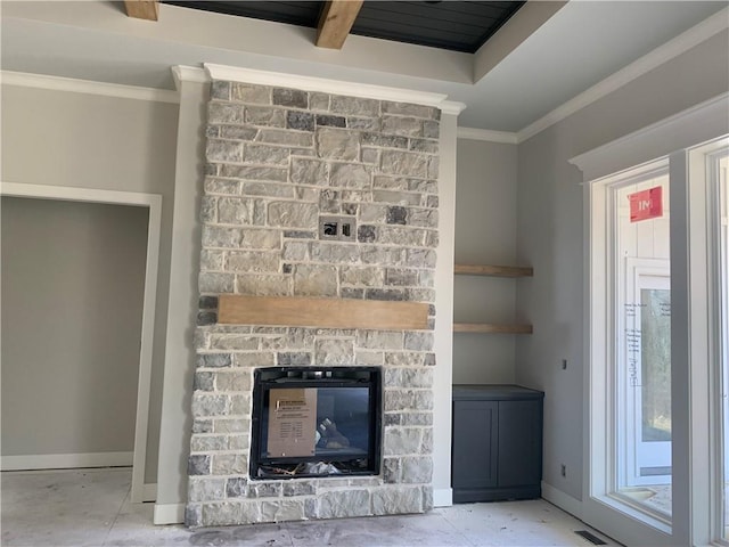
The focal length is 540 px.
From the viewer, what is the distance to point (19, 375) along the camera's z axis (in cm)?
446

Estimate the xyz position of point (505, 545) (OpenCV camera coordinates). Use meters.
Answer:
(0.82, 1.59, 3.17)

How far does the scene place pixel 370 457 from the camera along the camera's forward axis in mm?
3695

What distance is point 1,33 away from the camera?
3.12 metres

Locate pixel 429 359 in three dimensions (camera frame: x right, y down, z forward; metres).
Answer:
(0.45, 0.60, 3.76)

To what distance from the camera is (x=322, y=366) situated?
3.57 metres

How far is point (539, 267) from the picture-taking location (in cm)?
426

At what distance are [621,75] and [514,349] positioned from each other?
87.4 inches

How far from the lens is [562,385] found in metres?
3.90

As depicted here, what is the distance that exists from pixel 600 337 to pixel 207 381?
2.58 metres

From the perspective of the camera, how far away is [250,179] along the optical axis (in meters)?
3.54

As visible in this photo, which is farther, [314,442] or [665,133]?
[314,442]

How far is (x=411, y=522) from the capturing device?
3.50 meters

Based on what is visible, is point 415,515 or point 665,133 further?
point 415,515

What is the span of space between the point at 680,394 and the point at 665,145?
1.37 m

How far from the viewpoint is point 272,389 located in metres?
3.53

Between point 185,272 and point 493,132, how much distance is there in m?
2.75

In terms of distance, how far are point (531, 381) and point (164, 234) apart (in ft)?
9.83

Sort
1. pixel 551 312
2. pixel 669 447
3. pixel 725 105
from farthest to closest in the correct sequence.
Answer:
pixel 551 312 > pixel 669 447 > pixel 725 105

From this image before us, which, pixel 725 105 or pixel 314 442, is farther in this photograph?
pixel 314 442

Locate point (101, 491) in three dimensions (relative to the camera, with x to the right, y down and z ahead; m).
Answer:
(-1.88, 1.56, 3.88)

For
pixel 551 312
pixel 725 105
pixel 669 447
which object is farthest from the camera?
pixel 551 312

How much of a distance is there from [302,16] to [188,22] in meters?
0.68
